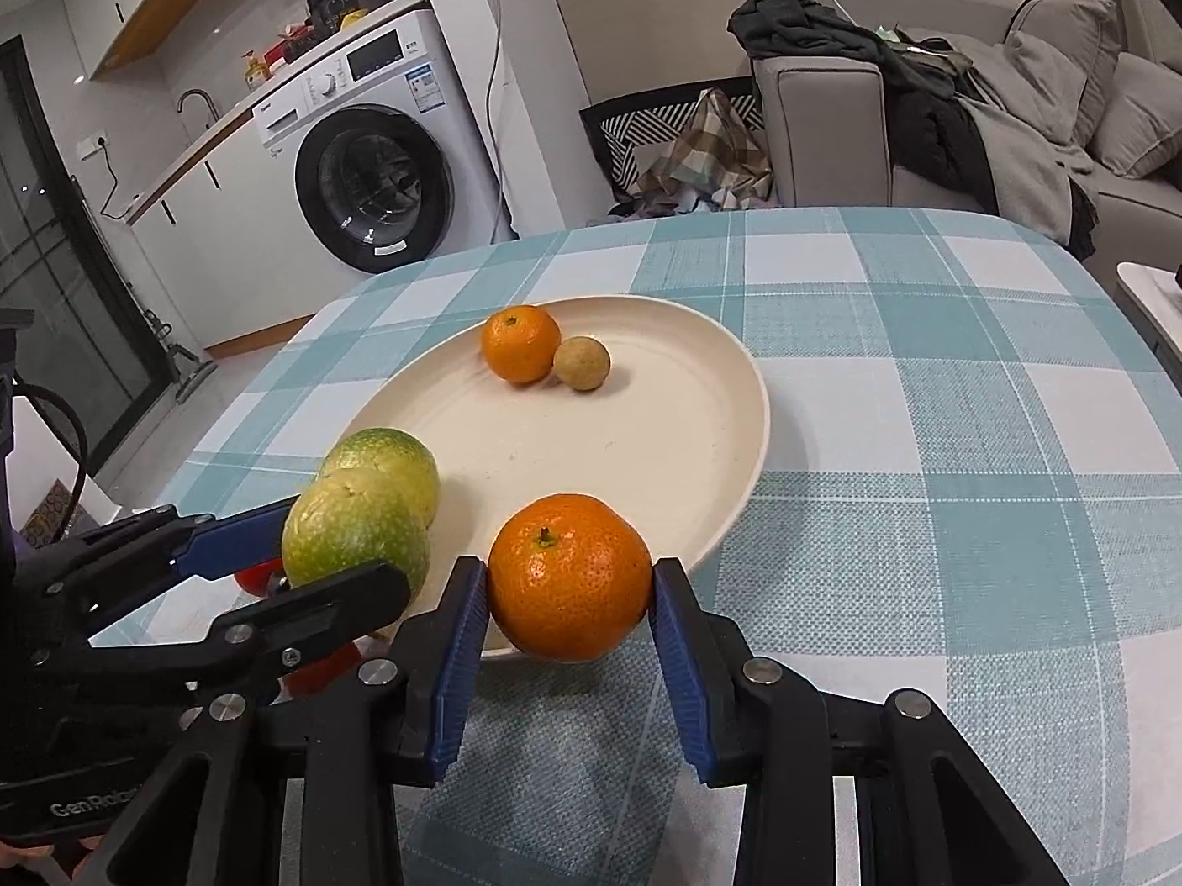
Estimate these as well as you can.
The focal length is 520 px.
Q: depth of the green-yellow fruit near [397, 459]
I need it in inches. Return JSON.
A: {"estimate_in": 7.5}
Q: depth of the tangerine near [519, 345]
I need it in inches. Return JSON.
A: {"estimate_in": 9.6}
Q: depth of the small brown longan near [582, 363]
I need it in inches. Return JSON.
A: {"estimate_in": 9.2}
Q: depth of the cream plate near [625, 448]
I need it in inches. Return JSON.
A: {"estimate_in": 8.3}
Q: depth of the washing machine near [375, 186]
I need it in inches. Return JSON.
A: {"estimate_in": 51.3}
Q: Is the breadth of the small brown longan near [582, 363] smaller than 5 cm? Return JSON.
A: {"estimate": true}
